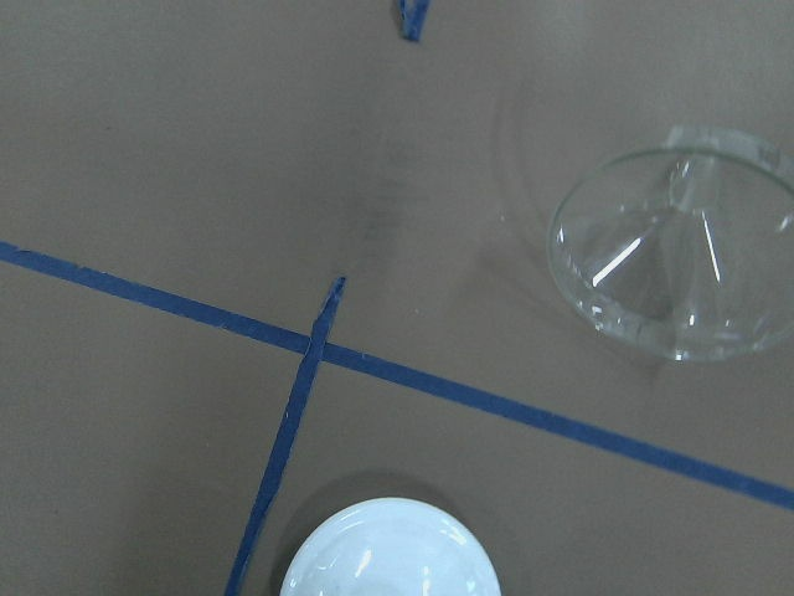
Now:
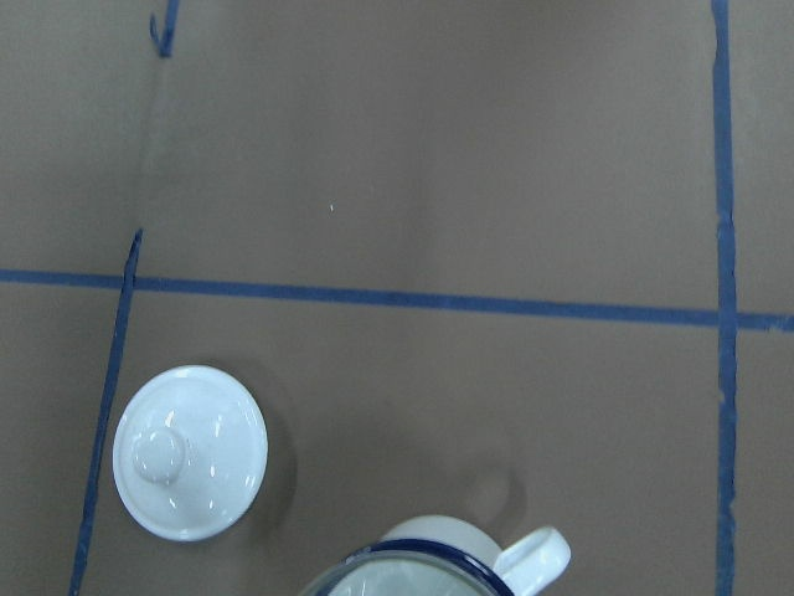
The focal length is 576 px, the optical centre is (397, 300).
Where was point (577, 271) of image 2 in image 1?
out of view
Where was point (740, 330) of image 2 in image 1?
out of view
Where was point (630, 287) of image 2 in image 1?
out of view
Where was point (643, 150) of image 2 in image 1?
out of view
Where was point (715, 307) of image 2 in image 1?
out of view
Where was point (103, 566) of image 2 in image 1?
out of view
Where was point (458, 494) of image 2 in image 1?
out of view
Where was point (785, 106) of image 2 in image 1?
out of view
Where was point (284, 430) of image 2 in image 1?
out of view
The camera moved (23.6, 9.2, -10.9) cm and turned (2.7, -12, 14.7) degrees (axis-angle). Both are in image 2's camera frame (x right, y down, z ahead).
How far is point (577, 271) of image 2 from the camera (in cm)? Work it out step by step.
Match in image 1: out of view, so can't triangulate
Depth ≈ 32.9 cm
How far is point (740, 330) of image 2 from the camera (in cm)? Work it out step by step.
Match in image 1: out of view, so can't triangulate
Depth ≈ 30.5 cm
